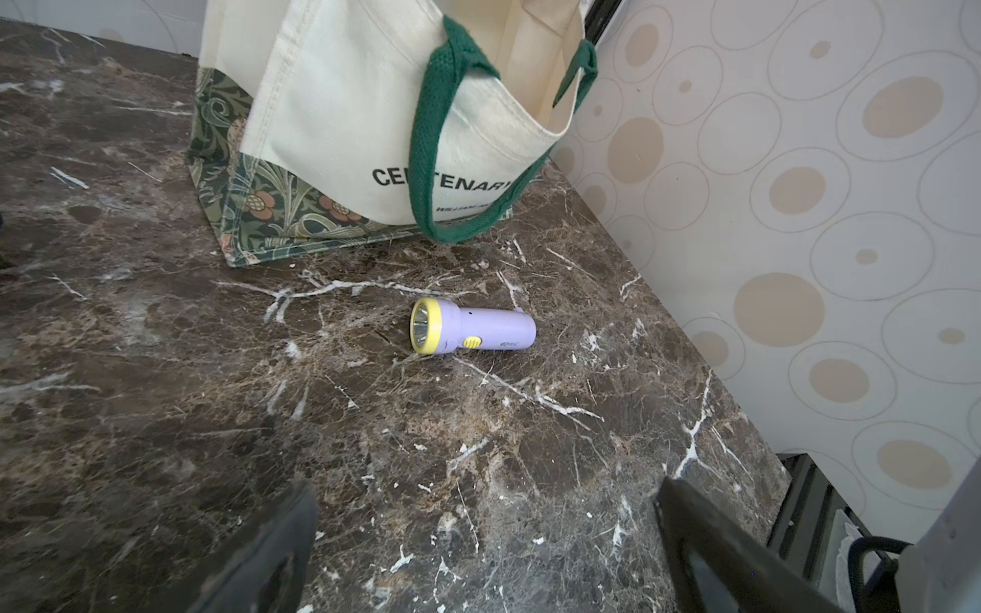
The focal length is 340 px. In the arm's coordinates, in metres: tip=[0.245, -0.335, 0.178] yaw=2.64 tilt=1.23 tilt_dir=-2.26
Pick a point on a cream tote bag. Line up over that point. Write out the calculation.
Cream tote bag: pixel (346, 105)
Where the gripper would land: (357, 567)
Gap right in the image: about -0.084 m
Gap up in the image: about 0.195 m
Image right, in the arm's axes = (cos(yaw), sin(yaw)) = (cos(2.64), sin(2.64)) = (-0.877, 0.481)
Image up, in the arm's axes = (-sin(yaw), cos(yaw)) = (-0.481, -0.877)
Move = gap right * image right + gap up * image up = -0.084 * (-0.877, 0.481) + 0.195 * (-0.481, -0.877) = (-0.020, -0.211) m
Goal = tip + move = (0.245, -0.335) + (-0.020, -0.211) = (0.225, -0.546) m
Length of the move = sqrt((-0.020)^2 + (-0.211)^2) = 0.212 m
Lined up before the move (within 0.02 m)? 0.212 >= 0.02, so no
